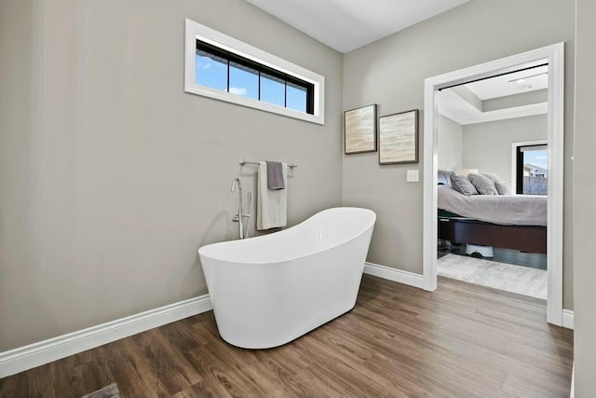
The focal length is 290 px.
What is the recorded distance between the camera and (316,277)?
1.82 metres

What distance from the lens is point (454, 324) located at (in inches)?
77.7

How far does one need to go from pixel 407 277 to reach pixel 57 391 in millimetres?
2648

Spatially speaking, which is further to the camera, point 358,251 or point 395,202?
point 395,202

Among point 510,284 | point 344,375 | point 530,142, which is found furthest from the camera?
point 530,142

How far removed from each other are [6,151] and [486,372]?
266 cm

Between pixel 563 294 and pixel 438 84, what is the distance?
74.0 inches

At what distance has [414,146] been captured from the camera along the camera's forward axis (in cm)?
271

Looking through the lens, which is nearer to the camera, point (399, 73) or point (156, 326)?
point (156, 326)

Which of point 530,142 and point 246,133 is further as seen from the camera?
point 530,142

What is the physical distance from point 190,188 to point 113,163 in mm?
509

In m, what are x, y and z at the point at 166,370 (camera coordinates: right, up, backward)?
(-0.68, -0.88, -1.47)

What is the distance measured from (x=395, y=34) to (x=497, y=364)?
2886 millimetres

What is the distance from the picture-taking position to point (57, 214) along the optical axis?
5.17 ft

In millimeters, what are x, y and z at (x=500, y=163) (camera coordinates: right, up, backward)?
(4369, 763, -6188)

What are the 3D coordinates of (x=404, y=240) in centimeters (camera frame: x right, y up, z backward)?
(106, -42, -285)

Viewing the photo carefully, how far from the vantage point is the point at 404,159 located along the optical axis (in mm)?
2793

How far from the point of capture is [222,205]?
2297 mm

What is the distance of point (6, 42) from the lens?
56.6 inches

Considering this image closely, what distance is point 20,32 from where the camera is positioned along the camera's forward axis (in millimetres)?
1472

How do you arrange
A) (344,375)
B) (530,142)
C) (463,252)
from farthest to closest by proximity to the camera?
(530,142) > (463,252) > (344,375)

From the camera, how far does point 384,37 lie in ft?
9.79

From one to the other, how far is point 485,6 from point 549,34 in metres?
0.56
